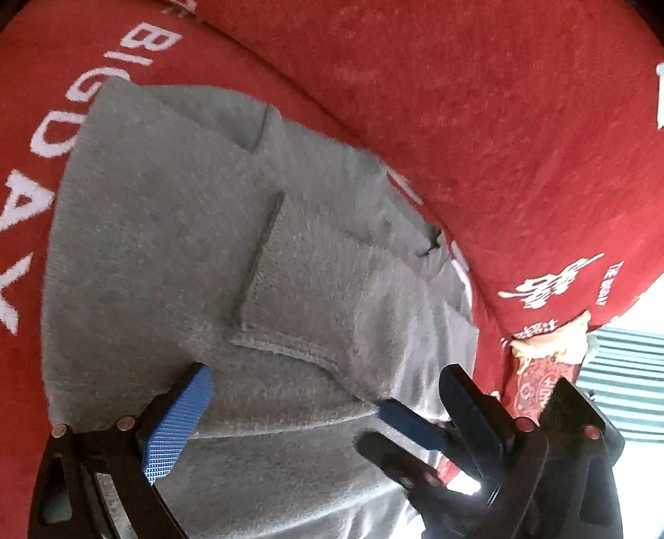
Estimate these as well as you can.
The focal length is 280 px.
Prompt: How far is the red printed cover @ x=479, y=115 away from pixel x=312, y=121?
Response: Around 12.9 cm

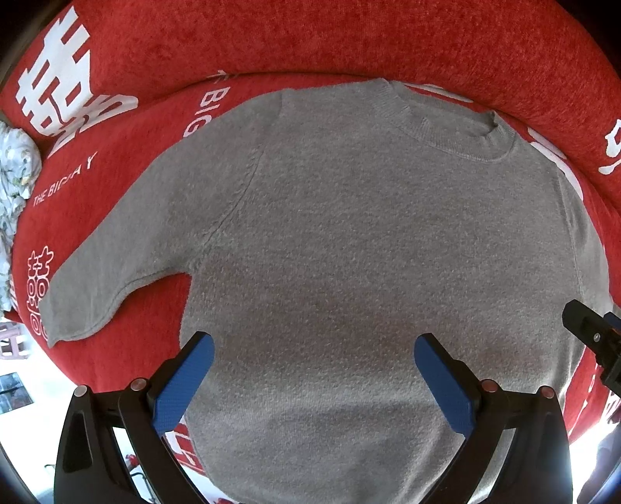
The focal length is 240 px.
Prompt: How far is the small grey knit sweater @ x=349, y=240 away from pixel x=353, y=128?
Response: Around 10.3 cm

